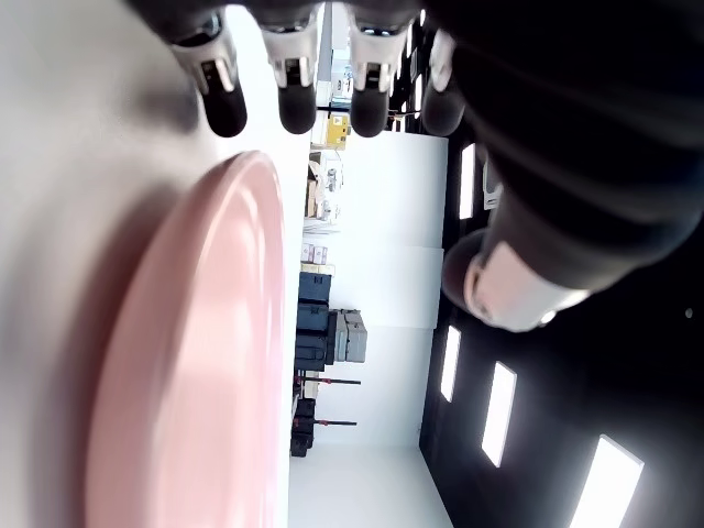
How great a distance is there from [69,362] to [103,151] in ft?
0.114

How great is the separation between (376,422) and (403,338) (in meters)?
0.824

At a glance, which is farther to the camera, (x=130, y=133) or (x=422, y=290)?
(x=422, y=290)

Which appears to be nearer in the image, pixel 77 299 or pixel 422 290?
pixel 77 299

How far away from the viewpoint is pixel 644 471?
1.381 m

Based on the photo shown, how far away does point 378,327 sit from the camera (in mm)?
3643

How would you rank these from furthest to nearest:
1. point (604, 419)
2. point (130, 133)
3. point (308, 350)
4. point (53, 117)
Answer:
point (308, 350), point (604, 419), point (130, 133), point (53, 117)

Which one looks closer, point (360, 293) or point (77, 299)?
point (77, 299)

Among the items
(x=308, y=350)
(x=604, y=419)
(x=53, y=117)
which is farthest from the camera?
(x=308, y=350)

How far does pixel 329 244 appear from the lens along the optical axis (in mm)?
3530

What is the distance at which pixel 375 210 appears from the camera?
11.542 feet

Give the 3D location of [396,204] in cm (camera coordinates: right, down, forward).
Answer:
(35.9, -47.8, 352.5)

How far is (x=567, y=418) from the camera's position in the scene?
7.205 ft

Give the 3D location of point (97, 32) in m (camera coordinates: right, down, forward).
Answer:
(-0.039, -0.036, 0.054)

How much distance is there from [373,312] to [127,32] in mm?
3617

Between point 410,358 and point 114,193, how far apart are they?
376.3 centimetres

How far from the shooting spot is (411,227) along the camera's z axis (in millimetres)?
3569

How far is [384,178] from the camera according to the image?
3479 millimetres

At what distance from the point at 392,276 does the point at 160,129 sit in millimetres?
3557

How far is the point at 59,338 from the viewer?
5.8cm

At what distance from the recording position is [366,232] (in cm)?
354.3

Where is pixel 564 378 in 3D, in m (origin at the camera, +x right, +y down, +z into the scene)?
(1.204, 0.631, 2.300)

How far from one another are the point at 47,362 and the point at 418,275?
363.8cm
